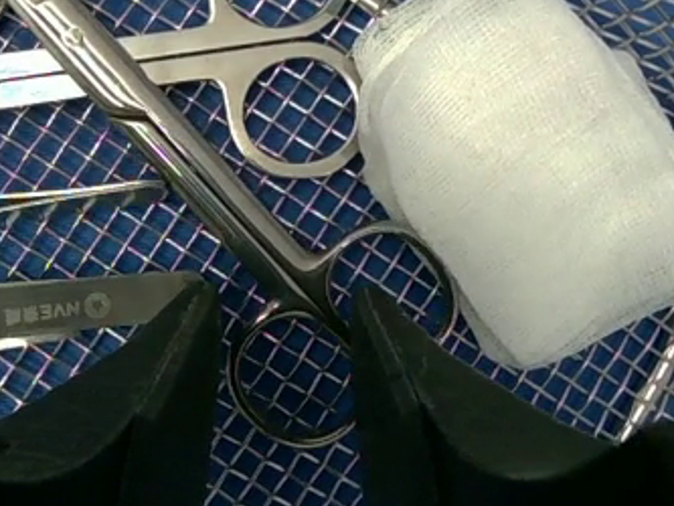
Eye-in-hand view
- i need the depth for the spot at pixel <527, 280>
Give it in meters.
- Around 0.150 m
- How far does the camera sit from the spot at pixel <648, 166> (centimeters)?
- Around 14.7 cm
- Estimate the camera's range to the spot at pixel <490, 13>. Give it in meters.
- Around 0.140 m
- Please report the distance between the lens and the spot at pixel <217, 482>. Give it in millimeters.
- Around 157 mm
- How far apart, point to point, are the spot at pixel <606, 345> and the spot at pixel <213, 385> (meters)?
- Around 0.081 m
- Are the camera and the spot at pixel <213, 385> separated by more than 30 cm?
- No
